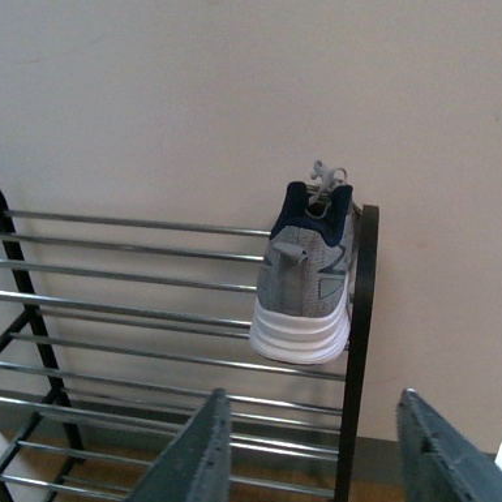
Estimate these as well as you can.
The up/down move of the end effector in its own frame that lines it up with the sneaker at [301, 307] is 0.134 m down.
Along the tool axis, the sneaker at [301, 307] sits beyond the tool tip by 0.248 m.
